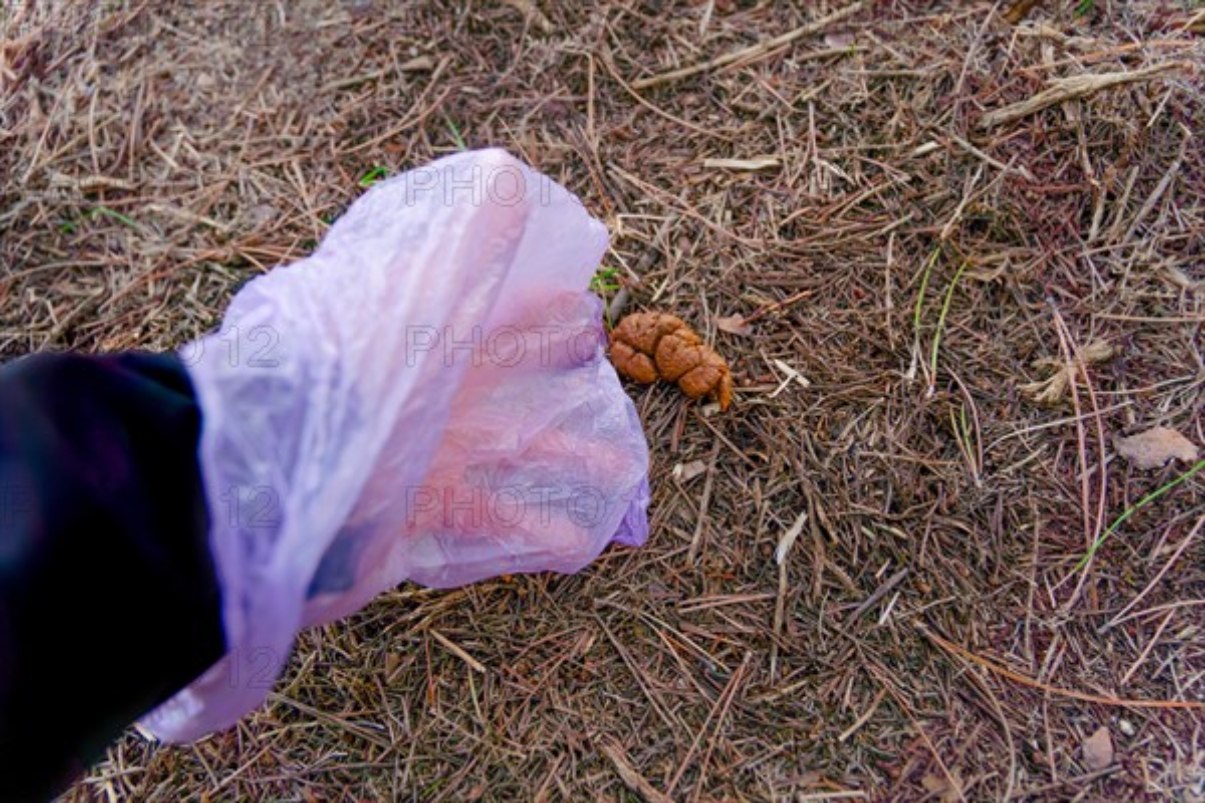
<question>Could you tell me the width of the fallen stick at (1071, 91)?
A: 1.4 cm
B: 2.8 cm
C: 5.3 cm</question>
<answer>A</answer>
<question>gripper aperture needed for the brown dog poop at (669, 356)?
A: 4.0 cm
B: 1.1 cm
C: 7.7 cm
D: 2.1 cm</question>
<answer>A</answer>
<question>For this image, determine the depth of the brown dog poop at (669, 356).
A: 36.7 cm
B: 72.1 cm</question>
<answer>B</answer>
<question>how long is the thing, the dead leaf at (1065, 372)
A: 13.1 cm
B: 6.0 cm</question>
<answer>B</answer>
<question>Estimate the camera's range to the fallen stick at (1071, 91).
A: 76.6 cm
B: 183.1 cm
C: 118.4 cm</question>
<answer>A</answer>
